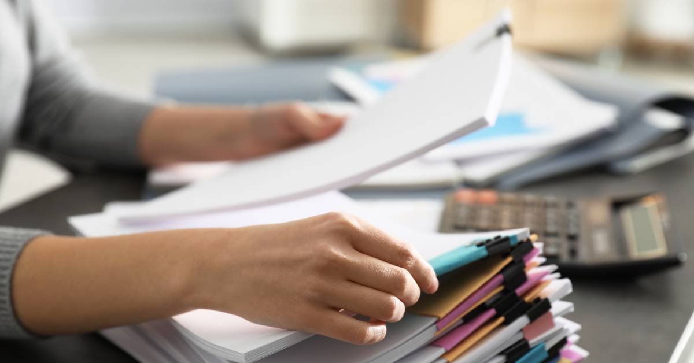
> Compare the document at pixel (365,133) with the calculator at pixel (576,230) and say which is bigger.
The document
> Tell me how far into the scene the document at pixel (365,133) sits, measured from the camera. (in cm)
Roughly 74.7 centimeters
